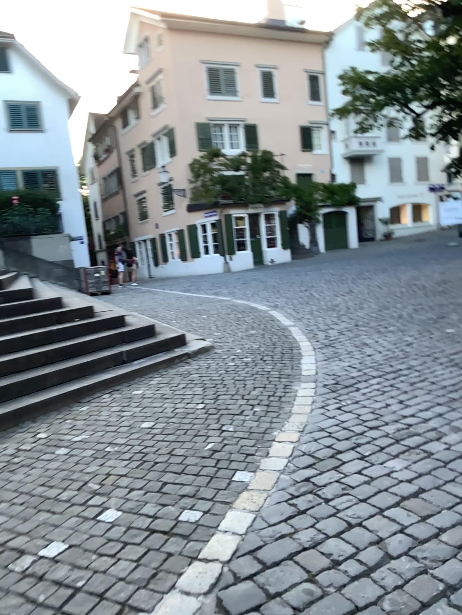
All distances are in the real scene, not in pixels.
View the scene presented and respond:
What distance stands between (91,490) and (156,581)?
97cm

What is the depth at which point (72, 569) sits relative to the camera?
7.19 feet

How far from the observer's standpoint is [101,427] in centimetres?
388

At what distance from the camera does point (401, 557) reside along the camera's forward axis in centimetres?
204

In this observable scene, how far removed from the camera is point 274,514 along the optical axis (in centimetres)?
250

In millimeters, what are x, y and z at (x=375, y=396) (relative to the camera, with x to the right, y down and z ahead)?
(1134, 747, 3982)

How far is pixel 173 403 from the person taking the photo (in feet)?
14.1

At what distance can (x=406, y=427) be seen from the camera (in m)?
3.29

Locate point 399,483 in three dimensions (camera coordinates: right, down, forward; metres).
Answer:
(0.87, 0.93, 2.61)

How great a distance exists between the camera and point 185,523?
2.48m

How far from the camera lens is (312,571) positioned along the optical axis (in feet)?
6.66

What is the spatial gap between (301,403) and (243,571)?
2.06 m

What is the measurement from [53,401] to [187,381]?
123cm

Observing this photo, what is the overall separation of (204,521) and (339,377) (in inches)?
95.8

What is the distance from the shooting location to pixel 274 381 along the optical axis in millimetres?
4680

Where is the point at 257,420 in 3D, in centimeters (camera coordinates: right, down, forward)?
(20, 89, 379)

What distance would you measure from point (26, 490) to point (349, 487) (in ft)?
6.03
